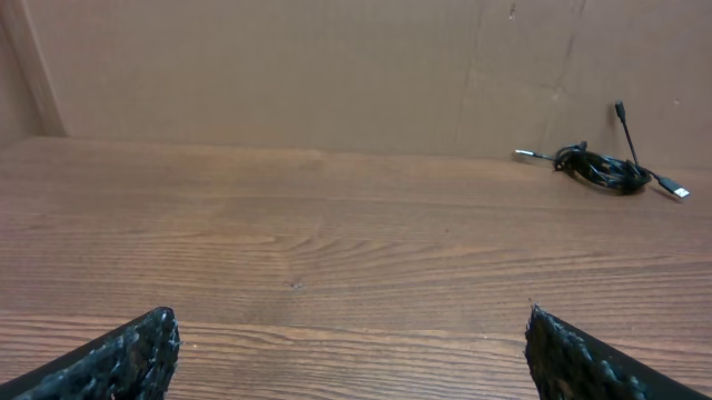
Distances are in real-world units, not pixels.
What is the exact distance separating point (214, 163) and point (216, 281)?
10.36 inches

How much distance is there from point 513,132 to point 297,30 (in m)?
0.377

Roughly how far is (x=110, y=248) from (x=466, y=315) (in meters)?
0.356

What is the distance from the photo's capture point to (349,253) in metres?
0.379

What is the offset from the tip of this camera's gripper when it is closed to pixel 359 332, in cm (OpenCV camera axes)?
(0.3, 7.4, 19.9)

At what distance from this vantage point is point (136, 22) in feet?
1.695

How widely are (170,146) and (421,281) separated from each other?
47.7 cm

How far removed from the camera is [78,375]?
0.062 meters

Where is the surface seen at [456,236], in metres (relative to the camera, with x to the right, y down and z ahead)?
(0.114, 0.041, 0.416)

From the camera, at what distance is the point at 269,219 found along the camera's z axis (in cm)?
42.7

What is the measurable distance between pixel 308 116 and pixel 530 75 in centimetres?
34.9

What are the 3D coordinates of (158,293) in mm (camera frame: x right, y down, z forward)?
(-177, 83, 319)

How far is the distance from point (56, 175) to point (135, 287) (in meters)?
0.300

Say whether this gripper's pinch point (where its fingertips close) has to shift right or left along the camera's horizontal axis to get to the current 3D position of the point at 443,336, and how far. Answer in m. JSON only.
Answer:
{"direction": "right", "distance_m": 0.071}

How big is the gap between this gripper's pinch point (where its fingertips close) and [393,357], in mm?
202

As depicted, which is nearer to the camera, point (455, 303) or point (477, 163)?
point (455, 303)

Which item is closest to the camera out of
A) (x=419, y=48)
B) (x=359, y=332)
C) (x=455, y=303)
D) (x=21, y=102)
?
(x=359, y=332)

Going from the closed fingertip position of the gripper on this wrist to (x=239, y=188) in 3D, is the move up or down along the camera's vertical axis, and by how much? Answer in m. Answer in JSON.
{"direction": "up", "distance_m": 0.050}

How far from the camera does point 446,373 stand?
26.5cm

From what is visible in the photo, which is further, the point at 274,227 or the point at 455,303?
the point at 274,227

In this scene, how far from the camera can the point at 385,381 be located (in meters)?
0.258

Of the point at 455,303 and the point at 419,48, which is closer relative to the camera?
the point at 455,303

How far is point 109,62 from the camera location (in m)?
0.543

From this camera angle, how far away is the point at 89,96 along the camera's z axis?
0.569m

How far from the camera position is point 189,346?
0.275 m

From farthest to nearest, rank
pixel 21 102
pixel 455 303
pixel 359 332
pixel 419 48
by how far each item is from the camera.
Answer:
pixel 21 102 > pixel 419 48 > pixel 455 303 > pixel 359 332

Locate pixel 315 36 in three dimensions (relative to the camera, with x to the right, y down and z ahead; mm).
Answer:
(-62, -240, 525)
